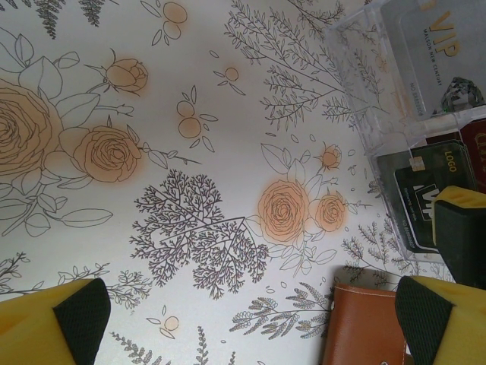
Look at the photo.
Nudging the red VIP card located at 473,133 sideways with fingers on its right side in the camera's view: toward the gripper or away from the gripper?
Answer:
Toward the gripper.
Reading the picture as a north-up map, is the white VIP card located at 437,36 further south than the red VIP card located at 473,133?
Answer:
No.
In the camera image, which side of the red VIP card located at 473,133, left or right, is the one nearer the gripper?
Answer:
Left.
To move the white VIP card located at 437,36 off the picture by the shortest route, should it be slid right or left?
Answer:
Right.
If I push the white VIP card located at 437,36 from its left side, will it move away from the centre or toward the centre of the photo?
Answer:
Away from the centre.
